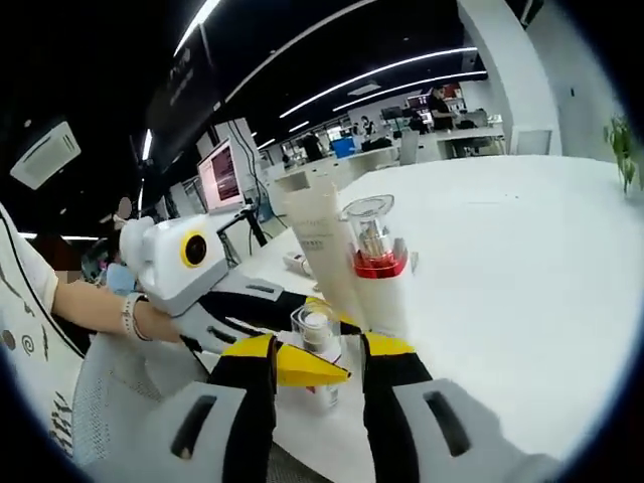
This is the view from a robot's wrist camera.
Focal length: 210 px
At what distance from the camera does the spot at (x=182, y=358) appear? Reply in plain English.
Roughly 0.26 metres.
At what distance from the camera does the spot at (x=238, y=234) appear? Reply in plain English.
Roughly 2.09 metres.
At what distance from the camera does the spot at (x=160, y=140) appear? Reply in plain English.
Roughly 0.64 metres.
